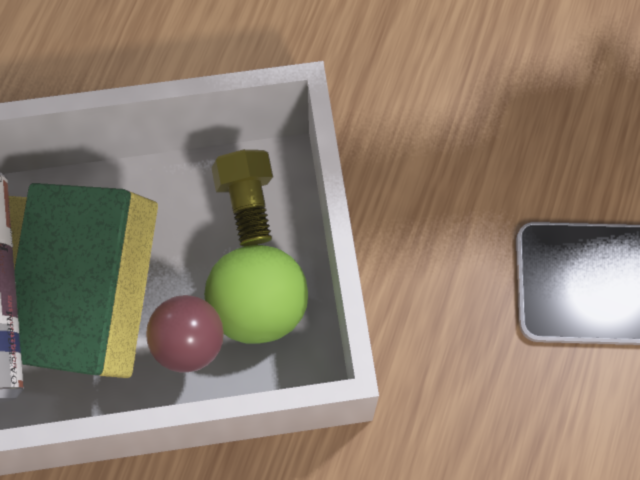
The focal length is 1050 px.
| distance from the ball seen at (x=184, y=333) to the bolt seen at (x=246, y=191) | 9.1cm |
| distance from the sponge seen at (x=82, y=277) to the surface at (x=26, y=369) | 9.8cm |
| distance from the surface at (x=387, y=112) to the surface at (x=367, y=79) | 2.7cm |
| distance from the surface at (x=38, y=419) to the surface at (x=135, y=185) | 15.6cm |
| distance from the surface at (x=169, y=340) to the surface at (x=312, y=278) | 11.6cm |
| depth of the surface at (x=312, y=278) | 64.5cm |
| the surface at (x=367, y=79)/the ball seen at (x=184, y=333) closer to camera | The ball seen at (x=184, y=333) |
| distance from camera to the sponge seen at (x=82, y=277) | 56.2cm |
